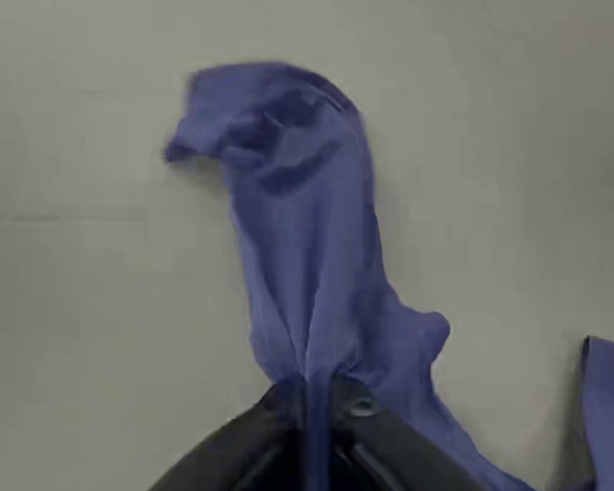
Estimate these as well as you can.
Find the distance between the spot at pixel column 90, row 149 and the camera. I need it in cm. 26.9
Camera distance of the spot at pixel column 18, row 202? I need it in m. 0.254
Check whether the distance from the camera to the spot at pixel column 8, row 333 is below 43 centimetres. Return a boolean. true
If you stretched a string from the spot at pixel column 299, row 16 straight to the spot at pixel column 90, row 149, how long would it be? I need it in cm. 21.0
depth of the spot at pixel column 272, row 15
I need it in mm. 322
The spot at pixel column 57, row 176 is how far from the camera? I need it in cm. 26.1
